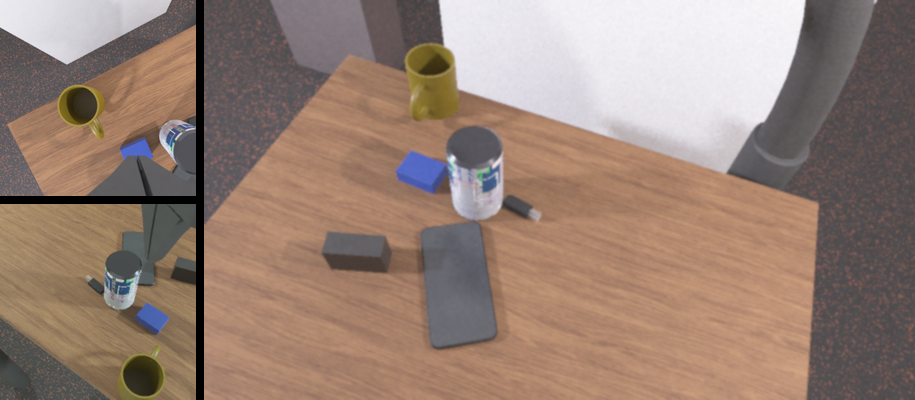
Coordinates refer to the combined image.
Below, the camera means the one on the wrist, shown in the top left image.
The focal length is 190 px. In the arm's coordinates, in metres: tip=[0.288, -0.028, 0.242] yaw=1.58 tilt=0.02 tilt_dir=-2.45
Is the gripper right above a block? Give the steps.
Block: pixel (136, 149)
Where the gripper would land: (128, 121)
Offset right in the picture: about 0.016 m
Offset up in the picture: about -0.052 m
Picture right, in the arm's axes = (cos(yaw), sin(yaw)) = (cos(1.58), sin(1.58)) = (-0.009, 1.000)
Picture up, in the arm's axes = (-sin(yaw), cos(yaw)) = (-1.000, -0.009)
Move = offset right * picture right + offset up * picture up = 0.016 * (-0.009, 1.000) + (-0.052) * (-1.000, -0.009) = (0.052, 0.016) m
Target = tip + move = (0.288, -0.028) + (0.052, 0.016) = (0.340, -0.012) m
Distance to move = sqrt(0.052^2 + 0.016^2) = 0.054 m
Lined up (within 0.02 m)? 0.054 >= 0.02, so no
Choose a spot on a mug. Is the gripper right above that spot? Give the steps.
Mug: pixel (82, 108)
Where the gripper would land: (128, 121)
Offset right in the picture: about -0.096 m
Offset up in the picture: about 0.028 m
Picture right, in the arm's axes = (cos(yaw), sin(yaw)) = (cos(1.58), sin(1.58)) = (-0.009, 1.000)
Picture up, in the arm's axes = (-sin(yaw), cos(yaw)) = (-1.000, -0.009)
Move = offset right * picture right + offset up * picture up = -0.096 * (-0.009, 1.000) + 0.028 * (-1.000, -0.009) = (-0.027, -0.096) m
Target = tip + move = (0.288, -0.028) + (-0.027, -0.096) = (0.261, -0.124) m
Distance to move = sqrt((-0.027)^2 + (-0.096)^2) = 0.100 m
Lined up (within 0.02 m)? 0.100 >= 0.02, so no
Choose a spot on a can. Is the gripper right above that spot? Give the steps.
Can: pixel (189, 146)
Where the gripper would land: (128, 121)
Offset right in the picture: about 0.084 m
Offset up in the picture: about -0.021 m
Picture right, in the arm's axes = (cos(yaw), sin(yaw)) = (cos(1.58), sin(1.58)) = (-0.009, 1.000)
Picture up, in the arm's axes = (-sin(yaw), cos(yaw)) = (-1.000, -0.009)
Move = offset right * picture right + offset up * picture up = 0.084 * (-0.009, 1.000) + (-0.021) * (-1.000, -0.009) = (0.020, 0.084) m
Target = tip + move = (0.288, -0.028) + (0.020, 0.084) = (0.308, 0.056) m
Distance to move = sqrt(0.020^2 + 0.084^2) = 0.086 m
Lined up (within 0.02 m)? 0.086 >= 0.02, so no
